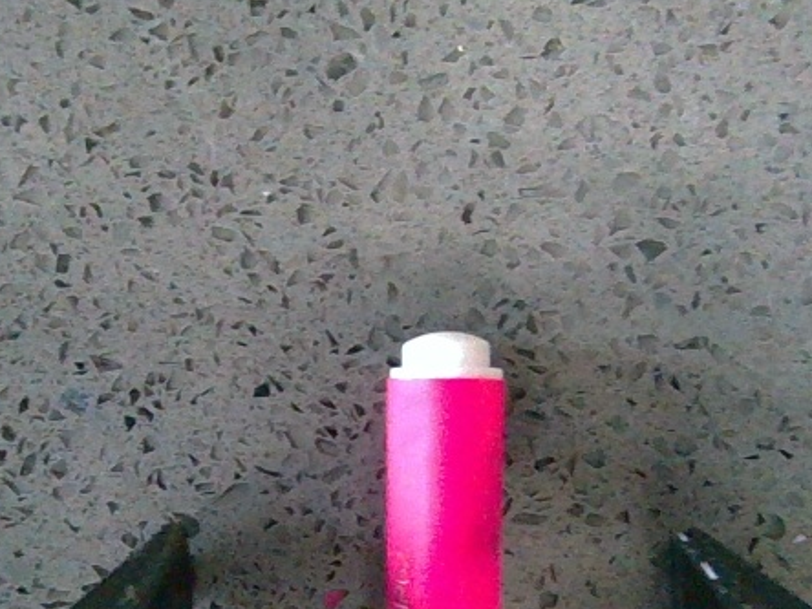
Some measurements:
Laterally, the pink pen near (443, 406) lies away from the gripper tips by 0.003 m right.
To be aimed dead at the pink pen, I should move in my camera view up.
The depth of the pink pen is 0.089 m.
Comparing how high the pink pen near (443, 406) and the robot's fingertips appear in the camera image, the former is higher.
